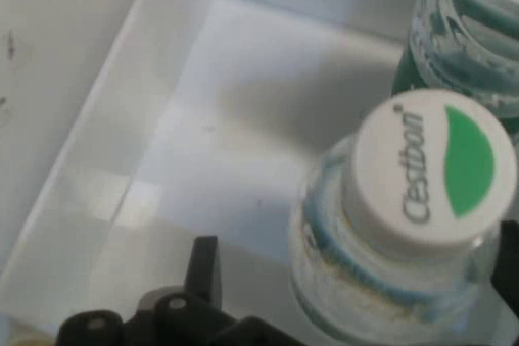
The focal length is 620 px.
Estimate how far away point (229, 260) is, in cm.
30.5
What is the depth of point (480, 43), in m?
0.189
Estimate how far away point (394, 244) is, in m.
0.121
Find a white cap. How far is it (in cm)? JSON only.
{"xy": [430, 171], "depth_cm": 11.9}
